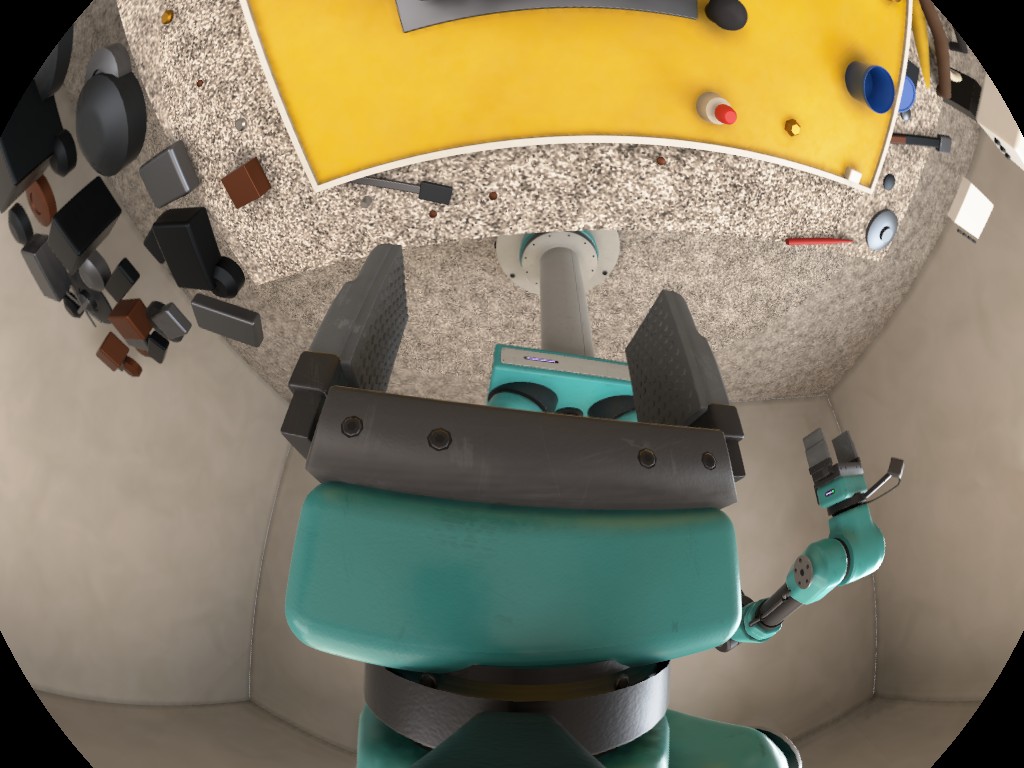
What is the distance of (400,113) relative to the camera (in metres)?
0.380

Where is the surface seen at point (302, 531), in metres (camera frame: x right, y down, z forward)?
(-0.037, 0.026, 0.049)

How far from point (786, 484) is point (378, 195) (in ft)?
9.704

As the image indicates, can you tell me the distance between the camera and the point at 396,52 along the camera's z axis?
0.296 meters

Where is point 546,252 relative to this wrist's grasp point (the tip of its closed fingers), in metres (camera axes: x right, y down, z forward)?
(0.130, -0.490, 1.160)

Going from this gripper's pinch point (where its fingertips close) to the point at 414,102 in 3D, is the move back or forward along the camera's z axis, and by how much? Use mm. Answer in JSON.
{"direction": "forward", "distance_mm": 240}

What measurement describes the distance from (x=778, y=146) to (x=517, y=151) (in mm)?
454

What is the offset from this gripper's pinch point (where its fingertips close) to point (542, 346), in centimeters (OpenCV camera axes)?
(8.8, -8.5, 93.2)

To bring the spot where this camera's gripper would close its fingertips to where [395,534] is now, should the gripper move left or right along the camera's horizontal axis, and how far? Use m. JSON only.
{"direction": "left", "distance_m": 0.026}

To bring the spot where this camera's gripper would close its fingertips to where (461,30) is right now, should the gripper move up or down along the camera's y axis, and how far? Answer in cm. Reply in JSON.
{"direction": "up", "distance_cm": 43.7}

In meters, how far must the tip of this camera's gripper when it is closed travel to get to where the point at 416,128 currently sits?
0.474

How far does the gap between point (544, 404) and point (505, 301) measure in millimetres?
996

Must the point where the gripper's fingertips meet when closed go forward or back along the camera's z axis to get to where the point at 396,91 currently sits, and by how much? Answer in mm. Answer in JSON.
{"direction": "forward", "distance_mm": 222}

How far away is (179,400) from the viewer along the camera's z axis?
155.4 centimetres

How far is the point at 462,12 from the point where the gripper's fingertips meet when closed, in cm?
47.0

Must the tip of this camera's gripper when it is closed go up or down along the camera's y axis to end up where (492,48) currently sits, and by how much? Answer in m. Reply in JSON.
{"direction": "up", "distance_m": 0.418}

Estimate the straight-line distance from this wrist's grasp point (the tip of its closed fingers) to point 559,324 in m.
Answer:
0.933

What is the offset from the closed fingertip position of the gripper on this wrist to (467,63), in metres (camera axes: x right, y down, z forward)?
(-0.067, -0.407, 0.193)

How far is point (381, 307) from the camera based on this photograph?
0.311 ft

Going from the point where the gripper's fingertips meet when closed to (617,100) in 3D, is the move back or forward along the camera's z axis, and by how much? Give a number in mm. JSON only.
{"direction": "forward", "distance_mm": 227}
